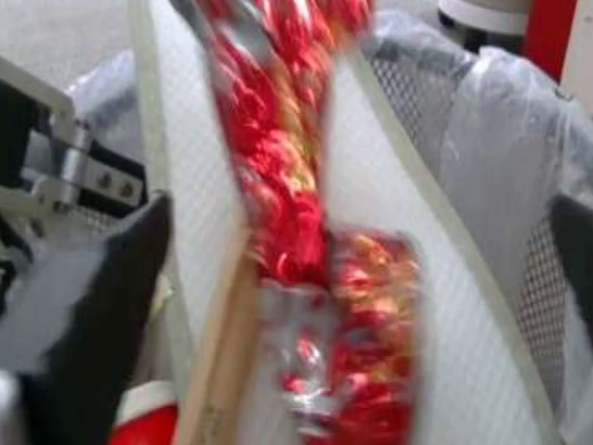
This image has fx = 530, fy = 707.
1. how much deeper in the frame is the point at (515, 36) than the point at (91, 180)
118.5cm.
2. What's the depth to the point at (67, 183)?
18.6cm.
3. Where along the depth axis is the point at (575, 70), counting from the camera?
103.5cm.
